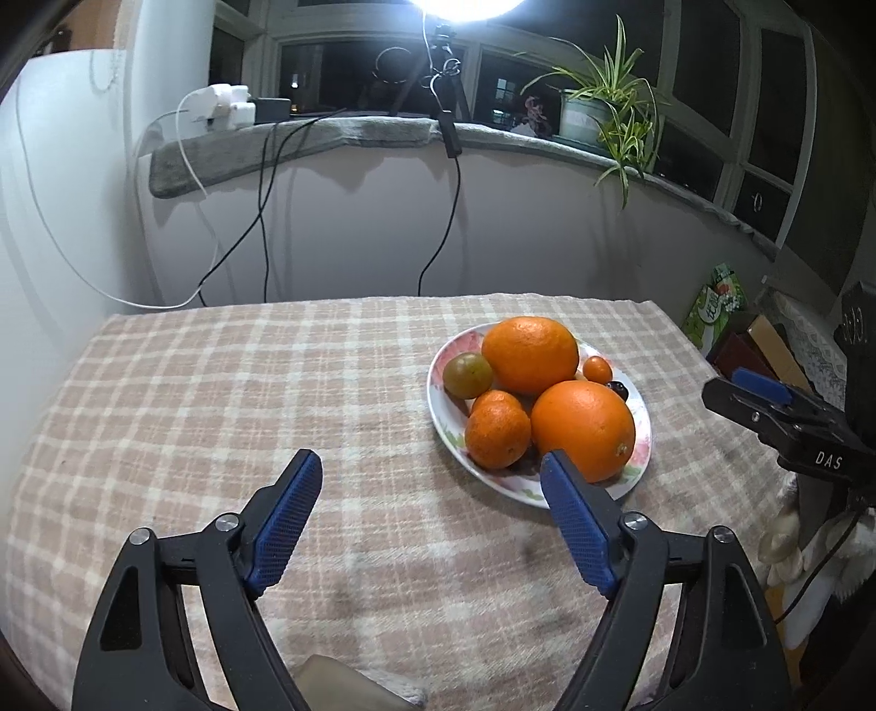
Q1. If this scene were split into depth-ordered layers for compositing, would the layer for the green-brown fruit at 467,375 sit above the layer for the potted plant at 597,110?
A1. yes

Q2. Suppose the green-brown fruit at 467,375 and the potted plant at 597,110 were aligned directly in front of the lens, one behind the other. Which would be hidden, the potted plant at 597,110 or the green-brown fruit at 467,375?
A2. the potted plant

